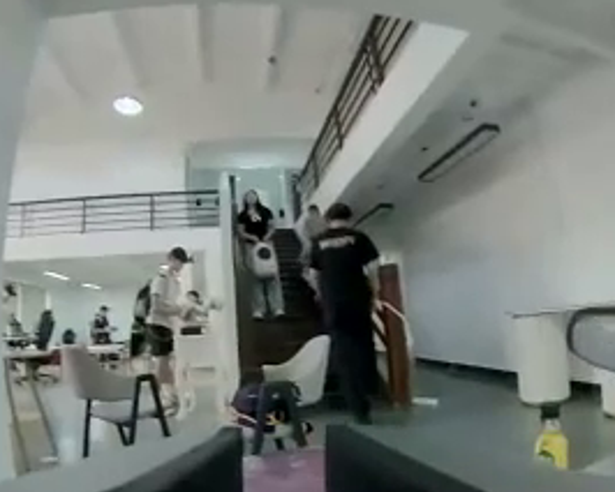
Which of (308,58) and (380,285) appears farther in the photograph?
(308,58)

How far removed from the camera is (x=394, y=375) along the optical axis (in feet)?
9.949

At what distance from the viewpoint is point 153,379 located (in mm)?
1559

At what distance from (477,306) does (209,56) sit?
6.022 m

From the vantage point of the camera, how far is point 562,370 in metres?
2.329

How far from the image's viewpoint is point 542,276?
9.398 ft

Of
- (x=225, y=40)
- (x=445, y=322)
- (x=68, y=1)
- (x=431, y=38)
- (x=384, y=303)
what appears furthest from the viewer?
(x=225, y=40)

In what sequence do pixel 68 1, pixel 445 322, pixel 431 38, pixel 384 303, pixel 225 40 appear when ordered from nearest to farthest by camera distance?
pixel 68 1 → pixel 431 38 → pixel 384 303 → pixel 445 322 → pixel 225 40

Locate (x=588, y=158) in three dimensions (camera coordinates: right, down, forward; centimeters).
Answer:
(218.5, -68.8, 231.5)

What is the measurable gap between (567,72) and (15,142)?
144.12 inches

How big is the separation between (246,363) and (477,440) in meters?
1.796

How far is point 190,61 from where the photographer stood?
5900 millimetres

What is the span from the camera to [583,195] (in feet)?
7.870

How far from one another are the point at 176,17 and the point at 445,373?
21.236 feet

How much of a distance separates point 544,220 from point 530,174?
1.462ft

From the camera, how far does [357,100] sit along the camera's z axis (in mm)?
3850

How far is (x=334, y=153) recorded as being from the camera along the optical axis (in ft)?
15.468

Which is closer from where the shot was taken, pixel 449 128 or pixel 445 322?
pixel 449 128

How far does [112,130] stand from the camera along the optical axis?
6.342 metres

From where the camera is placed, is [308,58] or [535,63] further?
[308,58]

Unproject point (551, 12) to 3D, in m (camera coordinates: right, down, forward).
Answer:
(1.488, -1.402, 1.674)

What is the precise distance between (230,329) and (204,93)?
19.342 feet

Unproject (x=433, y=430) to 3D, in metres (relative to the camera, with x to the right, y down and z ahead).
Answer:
(0.899, 1.283, 2.212)
